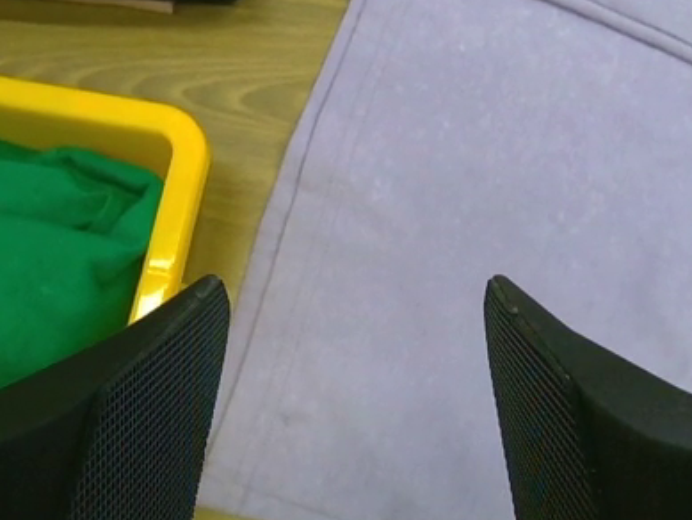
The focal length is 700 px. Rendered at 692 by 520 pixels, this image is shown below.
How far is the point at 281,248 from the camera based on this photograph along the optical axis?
0.312 metres

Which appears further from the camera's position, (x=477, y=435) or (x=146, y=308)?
(x=477, y=435)

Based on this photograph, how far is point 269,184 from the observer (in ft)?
1.044

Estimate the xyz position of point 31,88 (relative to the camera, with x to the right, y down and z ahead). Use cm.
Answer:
(-11.9, -6.5, 26.5)

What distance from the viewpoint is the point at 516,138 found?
31.8cm

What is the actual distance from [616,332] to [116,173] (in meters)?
0.222

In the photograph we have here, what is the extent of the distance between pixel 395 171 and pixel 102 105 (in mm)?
128

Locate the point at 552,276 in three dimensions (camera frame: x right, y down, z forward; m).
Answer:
(0.092, 0.007, 0.308)

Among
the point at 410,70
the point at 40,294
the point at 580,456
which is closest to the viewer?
the point at 580,456

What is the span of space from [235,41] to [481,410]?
0.204 m

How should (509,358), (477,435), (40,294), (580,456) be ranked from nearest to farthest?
(580,456) < (509,358) < (40,294) < (477,435)

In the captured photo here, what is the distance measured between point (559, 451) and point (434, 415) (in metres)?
0.216

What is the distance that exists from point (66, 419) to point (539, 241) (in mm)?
261

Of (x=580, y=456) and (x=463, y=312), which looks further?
(x=463, y=312)

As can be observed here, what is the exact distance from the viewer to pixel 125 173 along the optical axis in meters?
0.283

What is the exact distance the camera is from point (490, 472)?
11.63 inches

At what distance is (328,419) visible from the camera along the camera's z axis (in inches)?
11.77

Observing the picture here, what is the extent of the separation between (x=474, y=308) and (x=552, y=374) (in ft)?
0.710

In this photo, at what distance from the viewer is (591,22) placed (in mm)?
326

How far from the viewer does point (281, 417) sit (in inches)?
11.76

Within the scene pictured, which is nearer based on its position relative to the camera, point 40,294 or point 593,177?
point 40,294

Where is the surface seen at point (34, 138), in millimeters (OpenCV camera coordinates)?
(-127, -50, 286)

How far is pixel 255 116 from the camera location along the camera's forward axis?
0.324 metres
